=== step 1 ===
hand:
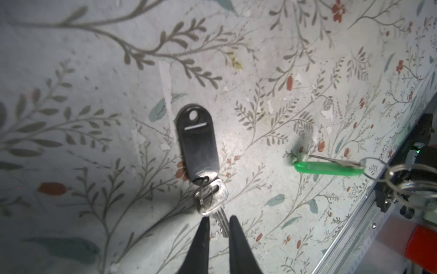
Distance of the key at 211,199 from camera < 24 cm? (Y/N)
Y

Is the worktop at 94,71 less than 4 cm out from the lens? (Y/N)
N

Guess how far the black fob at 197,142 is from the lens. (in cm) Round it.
10 cm

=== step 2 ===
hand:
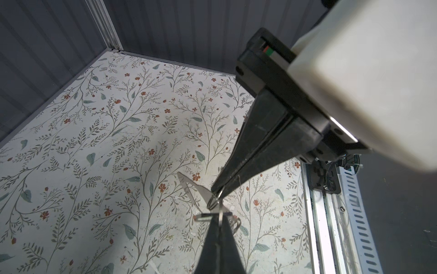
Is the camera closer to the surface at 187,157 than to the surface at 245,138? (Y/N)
N

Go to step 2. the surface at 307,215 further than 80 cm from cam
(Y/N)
N

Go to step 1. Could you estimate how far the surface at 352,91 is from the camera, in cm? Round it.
17 cm

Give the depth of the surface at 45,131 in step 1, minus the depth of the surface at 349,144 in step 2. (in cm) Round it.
-4 cm

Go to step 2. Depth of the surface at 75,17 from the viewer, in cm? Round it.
49 cm

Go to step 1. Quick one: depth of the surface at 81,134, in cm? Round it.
7 cm

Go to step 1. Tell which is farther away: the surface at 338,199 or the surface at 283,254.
The surface at 338,199

